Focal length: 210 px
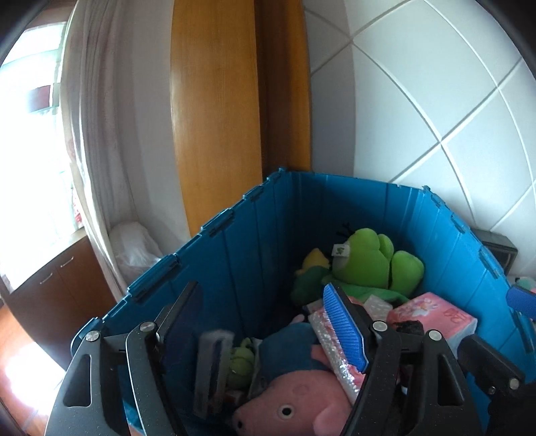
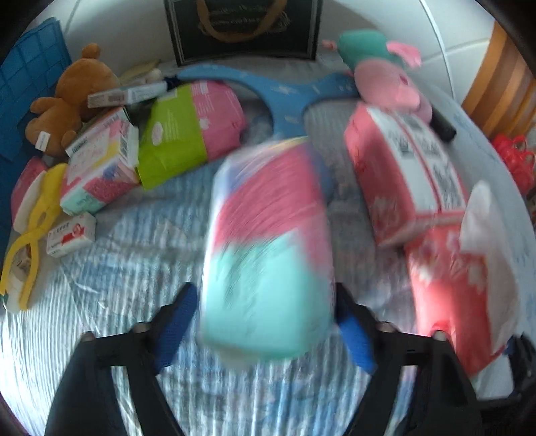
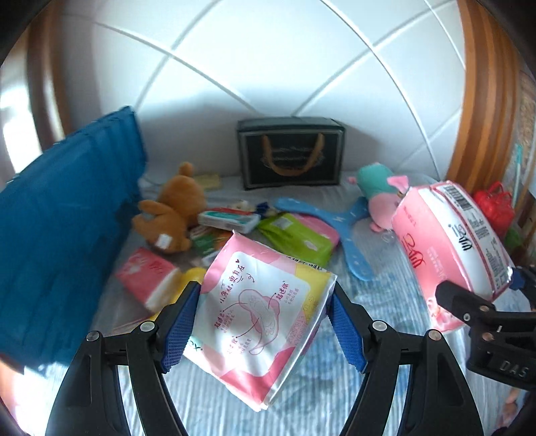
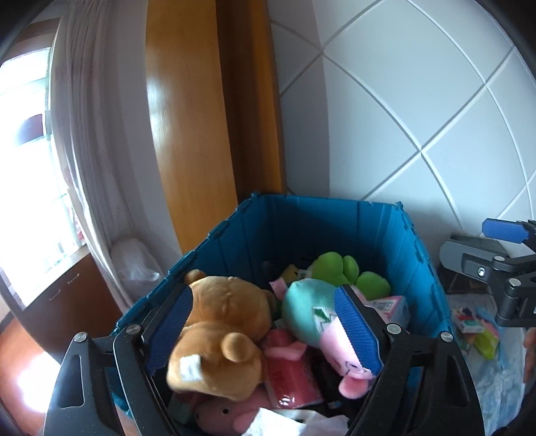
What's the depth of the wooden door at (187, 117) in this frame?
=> It's about 0.517 m away.
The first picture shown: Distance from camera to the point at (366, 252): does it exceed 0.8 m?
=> No.
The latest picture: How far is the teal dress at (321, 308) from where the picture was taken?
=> Around 0.221 m.
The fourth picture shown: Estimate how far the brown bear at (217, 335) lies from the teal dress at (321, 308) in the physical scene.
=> Roughly 0.121 m in a straight line.
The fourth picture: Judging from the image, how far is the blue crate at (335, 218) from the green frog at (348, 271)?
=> 0.168 m or so.
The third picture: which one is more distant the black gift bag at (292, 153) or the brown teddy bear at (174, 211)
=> Probably the black gift bag.
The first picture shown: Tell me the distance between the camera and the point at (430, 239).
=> 0.336 m.
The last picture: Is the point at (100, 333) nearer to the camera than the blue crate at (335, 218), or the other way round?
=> I'd say the blue crate at (335, 218).
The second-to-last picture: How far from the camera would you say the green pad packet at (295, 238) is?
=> 0.382 m, roughly.
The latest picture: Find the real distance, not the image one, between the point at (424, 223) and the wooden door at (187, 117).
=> I'd say 0.836 m.
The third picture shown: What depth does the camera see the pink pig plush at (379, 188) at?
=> The depth is 0.419 m.
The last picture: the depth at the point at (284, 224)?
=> Estimated at 0.599 m.
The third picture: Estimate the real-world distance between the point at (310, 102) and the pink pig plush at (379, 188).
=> roughly 0.330 m
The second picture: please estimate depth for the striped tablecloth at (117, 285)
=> It's about 0.130 m away.
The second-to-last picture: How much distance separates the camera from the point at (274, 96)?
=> Around 0.515 m.
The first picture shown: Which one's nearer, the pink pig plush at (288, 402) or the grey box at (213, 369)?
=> The nearer one is the pink pig plush.
